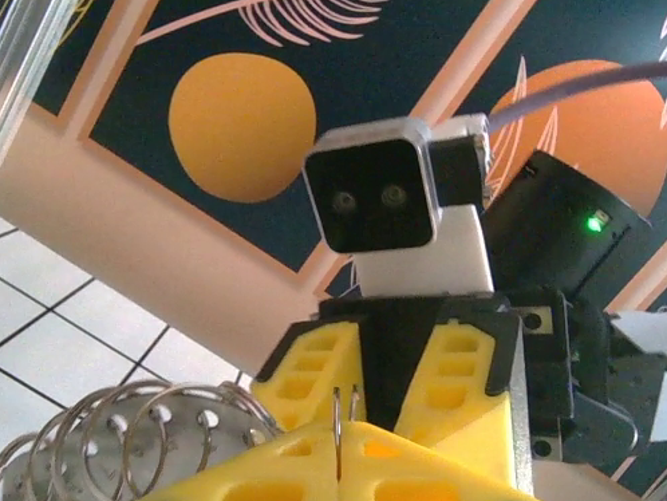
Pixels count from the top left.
Do you think the spot at pixel (16,48) or the spot at pixel (539,422) is closer to the camera? spot at pixel (539,422)
Do you think the spot at pixel (381,236) or the spot at pixel (650,189) is closer to the camera? spot at pixel (381,236)
please estimate depth for the spot at pixel (70,237)
(in m) A rough figure will do. Digits only. 0.68
Estimate the distance from the camera to the spot at pixel (11,209). (in m) A rough figure will do. Digits only. 0.67
Could you estimate how far the spot at pixel (473,94) is from the camera? (in m) A rough figure will do. Digits only. 0.61
How far off is the spot at pixel (539,422) from the spot at pixel (650,189)? (in m) A rough figure will do. Digits only. 0.56
